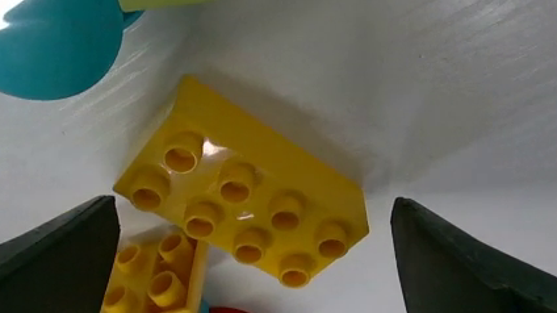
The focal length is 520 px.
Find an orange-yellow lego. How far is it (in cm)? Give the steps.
Pixel: (216, 172)
Edge pixels: (153, 134), (341, 257)
Apparent span = sqrt((341 - 153)^2 + (257 - 134)^2) = 225 px
Actual span: about 6.0 cm
Depth = focal length * actual span / apparent span = 520 * 6.0 / 225 = 13.9 cm
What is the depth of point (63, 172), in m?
0.16
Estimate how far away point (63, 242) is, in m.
0.11
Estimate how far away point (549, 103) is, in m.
0.14
